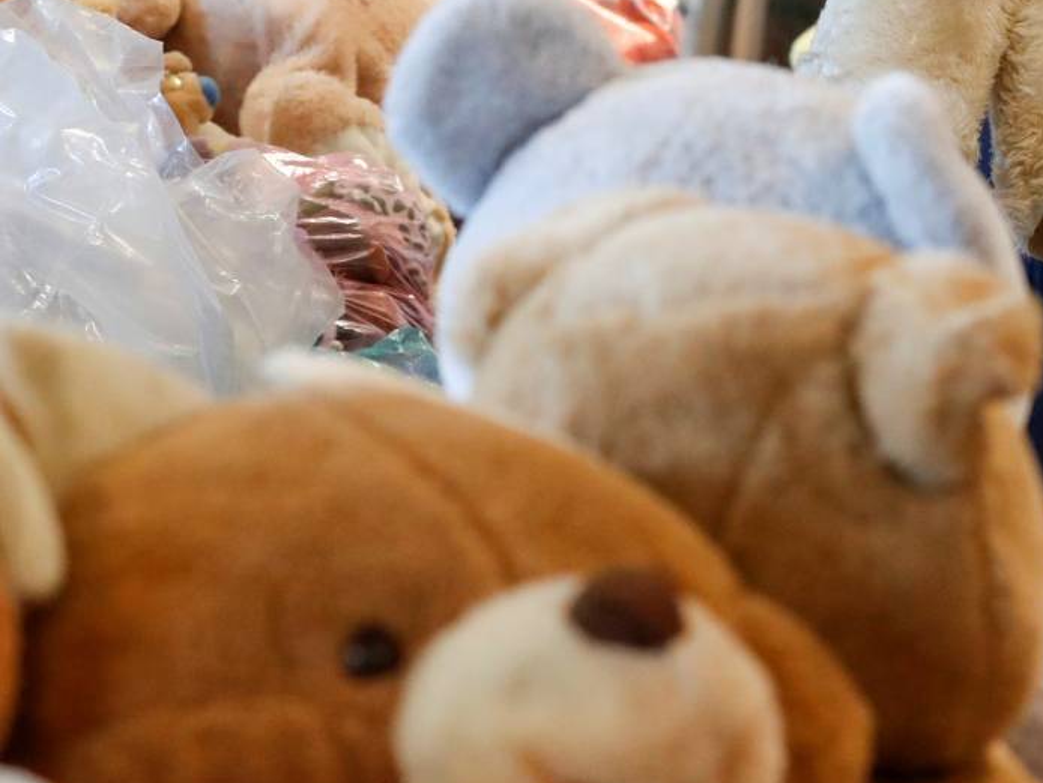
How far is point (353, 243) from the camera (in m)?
5.869
